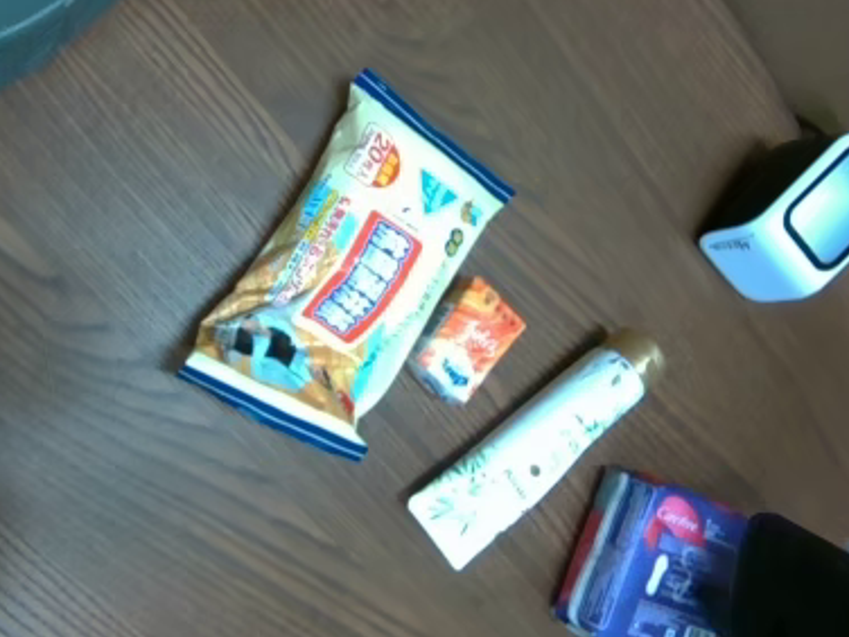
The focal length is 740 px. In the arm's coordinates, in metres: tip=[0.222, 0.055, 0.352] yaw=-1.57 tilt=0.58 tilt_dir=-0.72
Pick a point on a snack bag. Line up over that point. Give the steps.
Snack bag: at (310, 335)
Where the gripper would land: (86, 335)
Gap right in the picture ≈ 0.132 m
Gap up in the picture ≈ -0.001 m
Picture right, in the arm's axes = (cos(yaw), sin(yaw)) = (cos(-1.57), sin(-1.57)) = (0.001, -1.000)
Picture up, in the arm's axes = (-sin(yaw), cos(yaw)) = (1.000, 0.001)
Move = gap right × picture right + gap up × picture up = 0.132 × (0.001, -1.000) + (-0.001) × (1.000, 0.001) = (-0.001, -0.132) m
Goal = tip + move = (0.222, 0.055) + (-0.001, -0.132) = (0.221, -0.077) m
Length of the move = √((-0.001)² + (-0.132)²) = 0.132 m
Lined up to begin with (within 0.02 m)? 0.132 ≥ 0.02, so no
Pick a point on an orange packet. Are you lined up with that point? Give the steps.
Orange packet: at (475, 330)
Where the gripper would land: (86, 335)
Gap right in the picture ≈ 0.247 m
Gap up in the picture ≈ 0.000 m
Picture right, in the arm's axes = (cos(yaw), sin(yaw)) = (cos(-1.57), sin(-1.57)) = (0.001, -1.000)
Picture up, in the arm's axes = (-sin(yaw), cos(yaw)) = (1.000, 0.001)
Move = gap right × picture right + gap up × picture up = 0.247 × (0.001, -1.000) + 0.000 × (1.000, 0.001) = (0.000, -0.247) m
Goal = tip + move = (0.222, 0.055) + (0.000, -0.247) = (0.222, -0.192) m
Length of the move = √(0.000² + (-0.247)²) = 0.247 m
Lined up (within 0.02 m)? 0.247 ≥ 0.02, so no
